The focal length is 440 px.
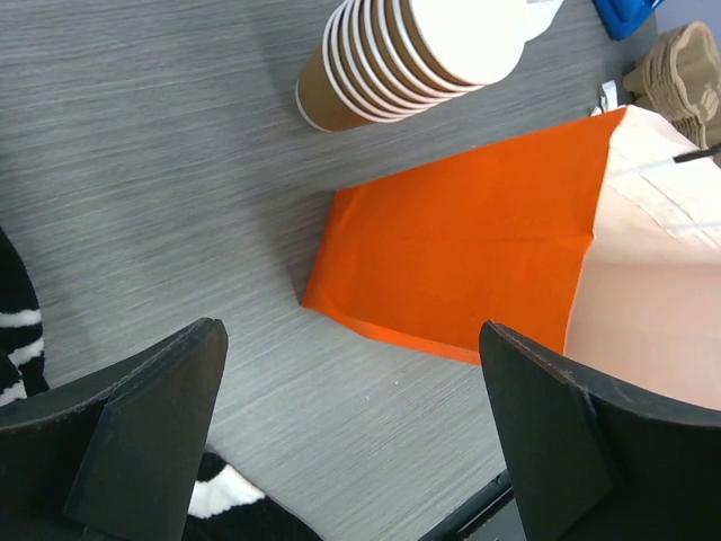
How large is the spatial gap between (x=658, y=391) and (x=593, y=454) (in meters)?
0.294

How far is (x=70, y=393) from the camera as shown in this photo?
83 millimetres

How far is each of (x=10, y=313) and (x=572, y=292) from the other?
32.5cm

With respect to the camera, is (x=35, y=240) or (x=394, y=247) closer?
(x=394, y=247)

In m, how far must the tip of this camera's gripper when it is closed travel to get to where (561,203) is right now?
0.106

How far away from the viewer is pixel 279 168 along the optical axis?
0.381m

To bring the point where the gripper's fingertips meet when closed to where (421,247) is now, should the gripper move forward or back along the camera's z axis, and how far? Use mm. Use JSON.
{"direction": "forward", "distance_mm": 106}

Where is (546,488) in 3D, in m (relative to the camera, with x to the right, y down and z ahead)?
(0.041, 0.048, 0.097)

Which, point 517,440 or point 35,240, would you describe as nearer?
point 517,440

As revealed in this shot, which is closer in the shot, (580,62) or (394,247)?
(394,247)

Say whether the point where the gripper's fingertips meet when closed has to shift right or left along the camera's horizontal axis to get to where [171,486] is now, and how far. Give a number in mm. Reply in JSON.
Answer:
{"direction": "left", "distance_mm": 43}

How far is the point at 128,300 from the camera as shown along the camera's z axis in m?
0.328

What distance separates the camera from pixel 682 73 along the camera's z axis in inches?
23.71

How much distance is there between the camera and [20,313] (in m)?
0.284

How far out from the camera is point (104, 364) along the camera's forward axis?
32.1 centimetres

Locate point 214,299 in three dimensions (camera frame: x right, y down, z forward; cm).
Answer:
(-11.9, 2.1, 35.8)

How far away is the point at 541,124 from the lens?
536mm

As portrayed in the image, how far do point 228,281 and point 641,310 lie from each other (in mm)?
327

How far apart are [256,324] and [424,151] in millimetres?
240

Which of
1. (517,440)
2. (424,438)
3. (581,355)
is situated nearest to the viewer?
(517,440)

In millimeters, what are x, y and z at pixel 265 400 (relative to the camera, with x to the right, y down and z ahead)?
(-83, 110, 381)

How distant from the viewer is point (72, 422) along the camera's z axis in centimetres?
6.9

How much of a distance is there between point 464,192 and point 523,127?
0.334 metres

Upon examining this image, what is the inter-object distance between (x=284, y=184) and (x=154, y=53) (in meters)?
0.136

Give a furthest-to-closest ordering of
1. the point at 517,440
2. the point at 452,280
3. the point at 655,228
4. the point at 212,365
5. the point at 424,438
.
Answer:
the point at 424,438
the point at 655,228
the point at 452,280
the point at 212,365
the point at 517,440

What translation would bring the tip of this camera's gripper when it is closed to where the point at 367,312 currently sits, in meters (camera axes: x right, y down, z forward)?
(0.007, 0.007, 0.137)

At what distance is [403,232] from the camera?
0.900 ft
